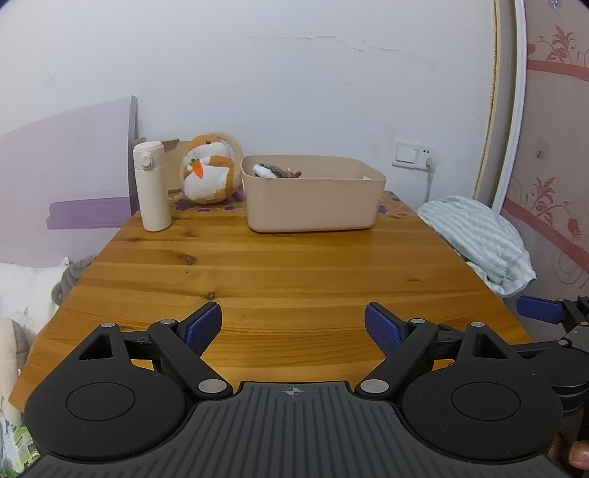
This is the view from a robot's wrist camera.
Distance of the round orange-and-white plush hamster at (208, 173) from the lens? 60.0 cm.
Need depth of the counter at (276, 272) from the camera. 43.8 cm.
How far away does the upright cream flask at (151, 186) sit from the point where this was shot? 48.0 cm.
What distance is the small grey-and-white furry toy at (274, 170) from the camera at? 47.7 cm.
